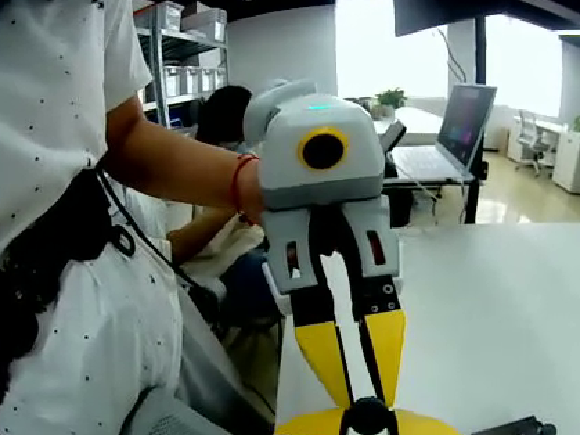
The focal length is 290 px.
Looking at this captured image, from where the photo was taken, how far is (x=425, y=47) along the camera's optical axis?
3447mm

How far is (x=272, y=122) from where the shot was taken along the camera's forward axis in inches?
6.40

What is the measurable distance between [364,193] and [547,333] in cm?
39.8

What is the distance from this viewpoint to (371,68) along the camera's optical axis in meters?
3.771

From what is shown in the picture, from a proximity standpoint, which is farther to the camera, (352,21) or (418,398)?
(352,21)

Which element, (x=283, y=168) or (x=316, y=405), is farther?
(x=316, y=405)

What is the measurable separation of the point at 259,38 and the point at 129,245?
4.510 metres

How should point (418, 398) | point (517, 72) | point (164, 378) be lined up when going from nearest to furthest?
1. point (164, 378)
2. point (418, 398)
3. point (517, 72)

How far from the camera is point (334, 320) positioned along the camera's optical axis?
5.58 inches

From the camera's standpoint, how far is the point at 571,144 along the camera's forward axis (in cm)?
225.2

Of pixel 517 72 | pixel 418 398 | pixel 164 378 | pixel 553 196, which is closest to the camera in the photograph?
pixel 164 378

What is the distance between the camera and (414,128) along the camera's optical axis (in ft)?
6.927

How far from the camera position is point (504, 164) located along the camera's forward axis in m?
3.409

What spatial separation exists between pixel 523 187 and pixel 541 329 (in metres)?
3.267

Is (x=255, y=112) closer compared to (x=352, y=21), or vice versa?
(x=255, y=112)

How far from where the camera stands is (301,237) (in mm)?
176

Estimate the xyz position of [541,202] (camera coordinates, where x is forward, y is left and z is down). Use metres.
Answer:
(2.212, -2.531, -0.277)

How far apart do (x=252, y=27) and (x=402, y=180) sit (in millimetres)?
4315

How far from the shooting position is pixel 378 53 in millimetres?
3652

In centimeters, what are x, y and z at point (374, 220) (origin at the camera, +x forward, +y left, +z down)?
(17.8, -5.2, 0.2)

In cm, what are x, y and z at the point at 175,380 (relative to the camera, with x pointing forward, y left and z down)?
(24.1, 12.1, 14.8)

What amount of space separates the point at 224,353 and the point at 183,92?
81.53 inches

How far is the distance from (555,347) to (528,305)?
0.098 meters
